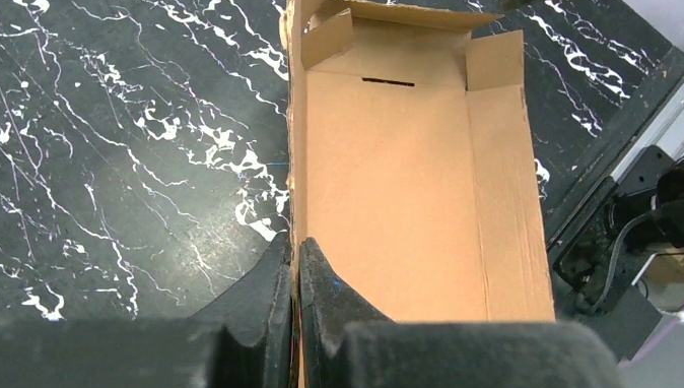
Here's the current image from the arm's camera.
- depth from camera for the spot at pixel x=249, y=164
Measure in cm.
= 42.6
- Please tell me the depth of the spot at pixel x=342, y=72 as seen from the camera. Measure in cm.
= 45.6
- Find the distance between the spot at pixel x=363, y=317 and the spot at pixel x=342, y=72. Measure in cm.
= 40.2
- Let me know the depth of the spot at pixel x=332, y=156. Measure in cm.
= 43.6
